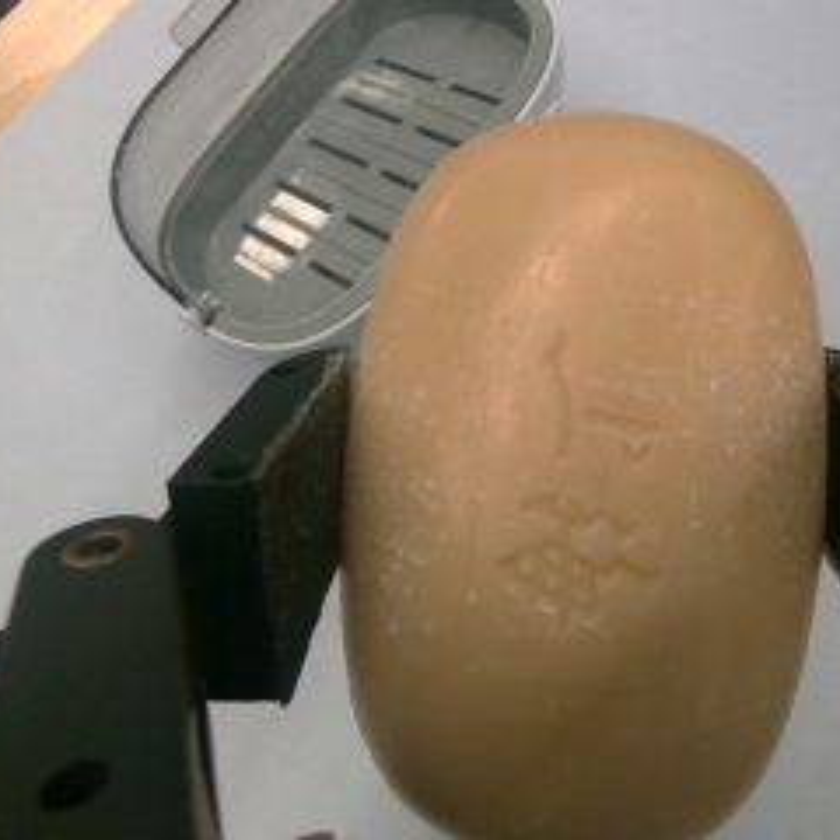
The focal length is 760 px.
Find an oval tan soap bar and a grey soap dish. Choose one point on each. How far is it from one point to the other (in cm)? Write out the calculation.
Oval tan soap bar: at (586, 428), depth ≈ 8.1 cm
Grey soap dish: at (320, 96), depth ≈ 23.0 cm
Gap in the image plane ≈ 12.1 cm
Depth gap = 23.0 - 8.1 = 14.9 cm
Straight-line distance = √(gap in the image plane² + depth gap²) = √(12.1² + 14.9²) = 19.2 cm
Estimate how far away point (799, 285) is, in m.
0.093
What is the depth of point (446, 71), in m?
0.221
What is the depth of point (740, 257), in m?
0.089
